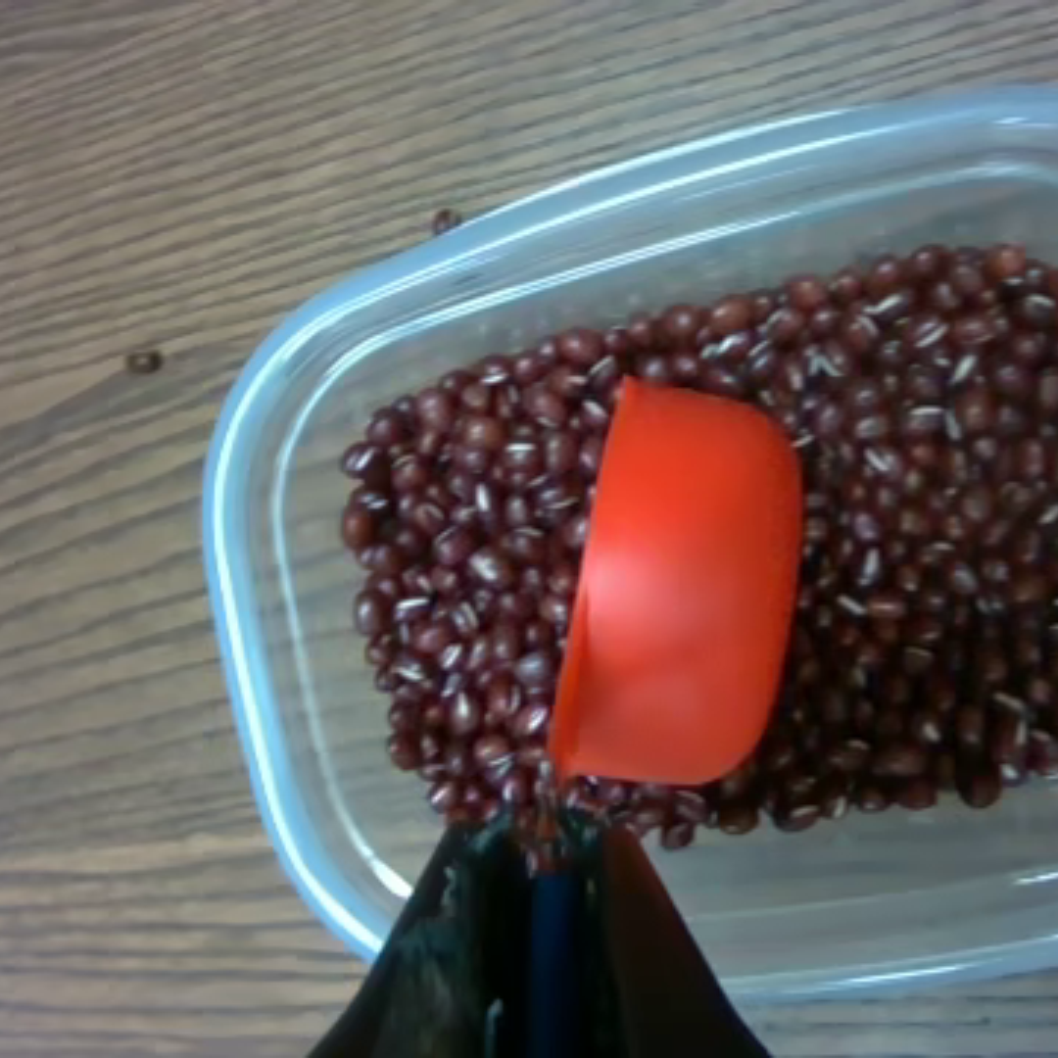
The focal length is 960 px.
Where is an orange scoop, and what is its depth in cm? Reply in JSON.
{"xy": [692, 542], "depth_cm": 12.9}
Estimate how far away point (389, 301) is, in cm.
14.3
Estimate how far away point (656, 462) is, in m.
0.134
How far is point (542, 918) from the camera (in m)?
0.077
